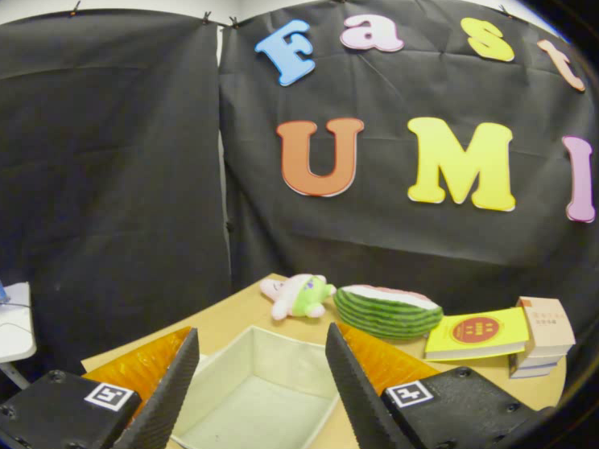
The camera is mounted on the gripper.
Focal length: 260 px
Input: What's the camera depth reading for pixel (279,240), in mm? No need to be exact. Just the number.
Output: 1002
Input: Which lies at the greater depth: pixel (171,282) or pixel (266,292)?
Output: pixel (171,282)
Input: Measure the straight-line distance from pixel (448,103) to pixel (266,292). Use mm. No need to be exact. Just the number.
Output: 899
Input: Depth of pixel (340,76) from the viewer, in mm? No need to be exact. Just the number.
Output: 755
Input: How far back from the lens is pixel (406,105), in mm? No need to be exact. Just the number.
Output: 678
